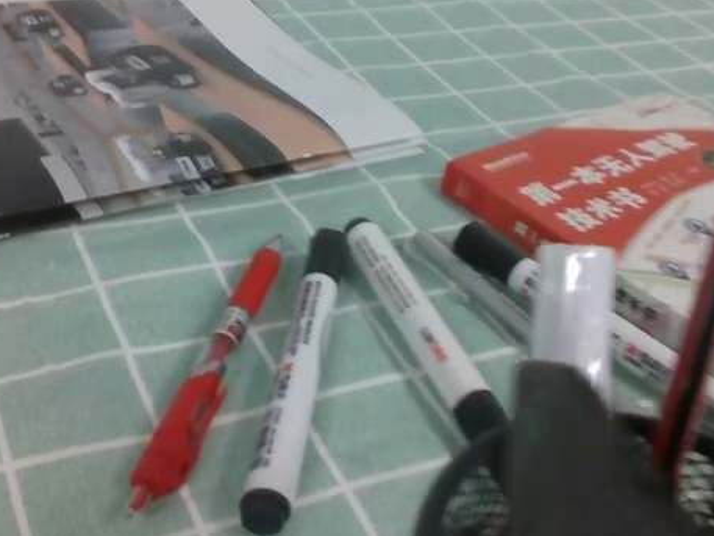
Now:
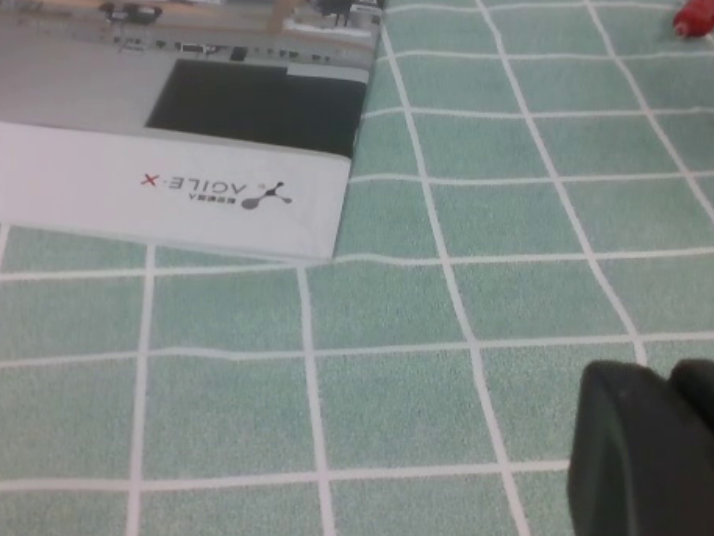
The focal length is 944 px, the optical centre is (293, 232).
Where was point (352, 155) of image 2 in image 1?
out of view
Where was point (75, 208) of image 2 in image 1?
out of view
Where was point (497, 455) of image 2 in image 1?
out of view
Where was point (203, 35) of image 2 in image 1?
out of view
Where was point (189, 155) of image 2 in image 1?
out of view
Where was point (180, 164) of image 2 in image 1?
out of view
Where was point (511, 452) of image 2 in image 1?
out of view
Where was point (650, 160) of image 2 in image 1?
out of view
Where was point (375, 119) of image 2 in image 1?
out of view
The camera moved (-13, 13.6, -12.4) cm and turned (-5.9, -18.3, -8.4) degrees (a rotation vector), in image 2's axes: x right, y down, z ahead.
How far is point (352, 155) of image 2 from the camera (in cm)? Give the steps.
Match in image 1: out of view, so can't triangulate
Depth ≈ 34.4 cm
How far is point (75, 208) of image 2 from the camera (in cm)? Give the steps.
Match in image 1: out of view, so can't triangulate
Depth ≈ 32.1 cm
